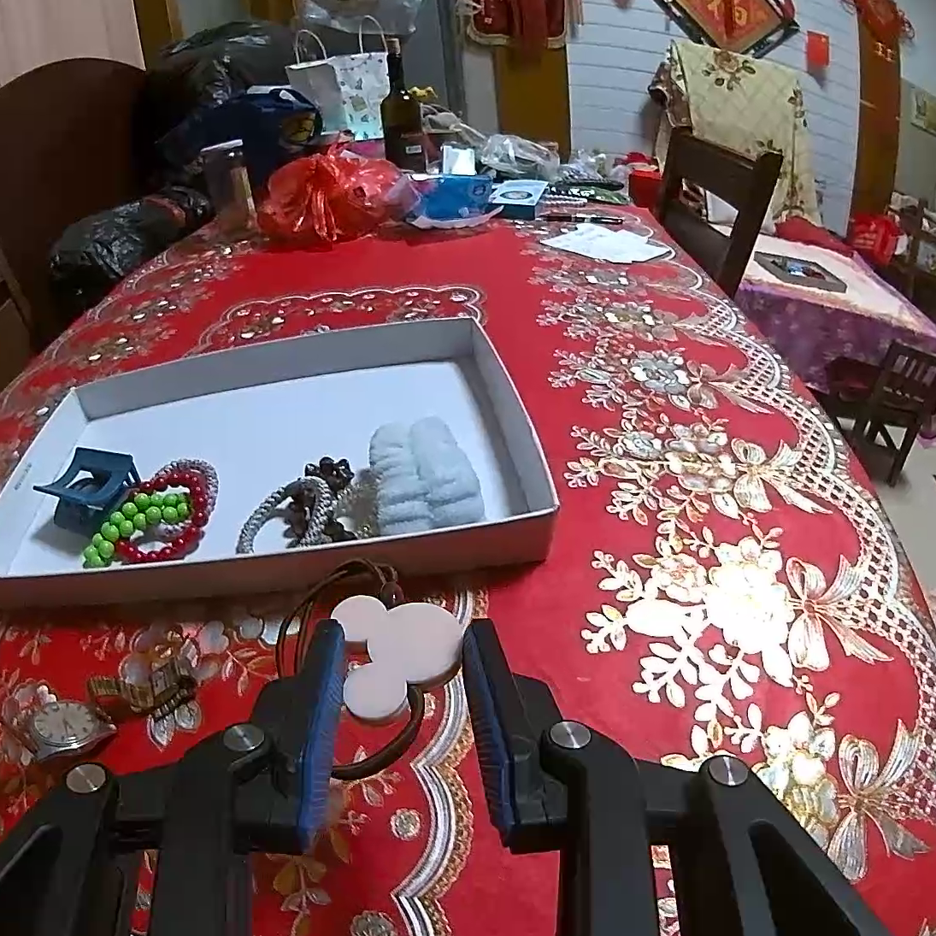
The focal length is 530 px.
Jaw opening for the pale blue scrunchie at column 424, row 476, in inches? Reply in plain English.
The width across the pale blue scrunchie at column 424, row 476 works out to 1.8 in.
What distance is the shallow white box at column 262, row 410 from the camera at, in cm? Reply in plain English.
The shallow white box at column 262, row 410 sits 36.9 cm from the camera.
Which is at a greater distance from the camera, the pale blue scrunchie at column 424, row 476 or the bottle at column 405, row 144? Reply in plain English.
Between the pale blue scrunchie at column 424, row 476 and the bottle at column 405, row 144, the more distant from the lens is the bottle.
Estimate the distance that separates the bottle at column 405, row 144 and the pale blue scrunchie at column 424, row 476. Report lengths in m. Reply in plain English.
The bottle at column 405, row 144 and the pale blue scrunchie at column 424, row 476 sit about 0.865 m from each other.
